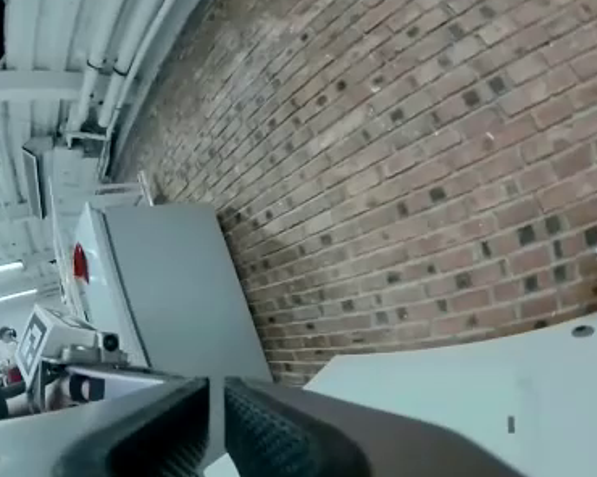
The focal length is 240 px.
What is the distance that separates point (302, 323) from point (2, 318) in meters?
4.489

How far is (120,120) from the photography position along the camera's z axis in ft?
5.307

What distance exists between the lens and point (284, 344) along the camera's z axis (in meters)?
1.009

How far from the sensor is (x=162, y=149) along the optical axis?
52.50 inches

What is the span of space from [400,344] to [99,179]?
2.658 metres

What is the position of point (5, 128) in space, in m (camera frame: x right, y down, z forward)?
(-2.238, -1.030, 0.966)

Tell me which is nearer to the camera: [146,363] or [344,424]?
[344,424]

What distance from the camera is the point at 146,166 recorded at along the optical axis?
1484mm

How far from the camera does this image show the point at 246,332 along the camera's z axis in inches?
37.66

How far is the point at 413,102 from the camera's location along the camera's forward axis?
648 millimetres

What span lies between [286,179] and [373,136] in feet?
1.091

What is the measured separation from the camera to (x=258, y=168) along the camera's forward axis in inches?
37.86

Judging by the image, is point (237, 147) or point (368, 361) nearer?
point (368, 361)

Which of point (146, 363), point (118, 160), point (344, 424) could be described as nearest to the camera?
point (344, 424)

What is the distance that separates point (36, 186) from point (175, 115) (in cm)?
174.3

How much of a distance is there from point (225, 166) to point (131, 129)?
47.51 inches

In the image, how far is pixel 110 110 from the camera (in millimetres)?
1233

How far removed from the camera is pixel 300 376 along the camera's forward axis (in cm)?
98.3

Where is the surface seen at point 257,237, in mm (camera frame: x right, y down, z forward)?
(-169, -4, 1019)

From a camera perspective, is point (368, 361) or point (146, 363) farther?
point (368, 361)

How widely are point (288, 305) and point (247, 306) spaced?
181mm

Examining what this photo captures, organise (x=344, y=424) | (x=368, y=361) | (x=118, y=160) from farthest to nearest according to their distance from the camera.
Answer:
(x=118, y=160), (x=368, y=361), (x=344, y=424)

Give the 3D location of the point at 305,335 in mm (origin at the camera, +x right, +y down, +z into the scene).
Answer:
(42, 383, 946)
